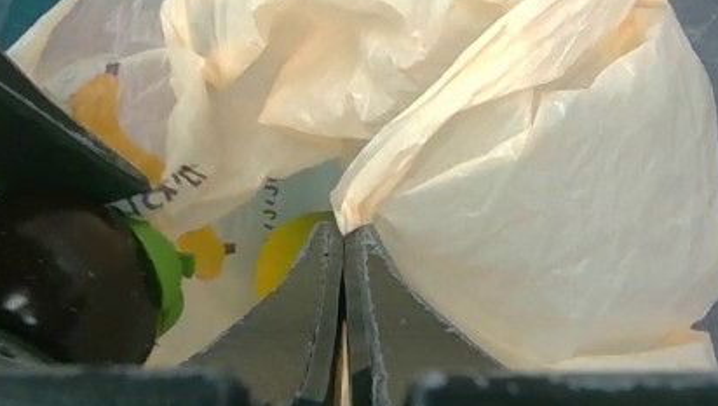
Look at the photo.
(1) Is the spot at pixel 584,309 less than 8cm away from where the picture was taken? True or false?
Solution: false
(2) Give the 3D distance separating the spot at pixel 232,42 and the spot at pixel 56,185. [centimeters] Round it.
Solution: roughly 7cm
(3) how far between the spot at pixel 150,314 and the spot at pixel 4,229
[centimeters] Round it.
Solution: roughly 4cm
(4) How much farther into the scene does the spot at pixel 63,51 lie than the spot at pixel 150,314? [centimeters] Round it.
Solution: roughly 4cm
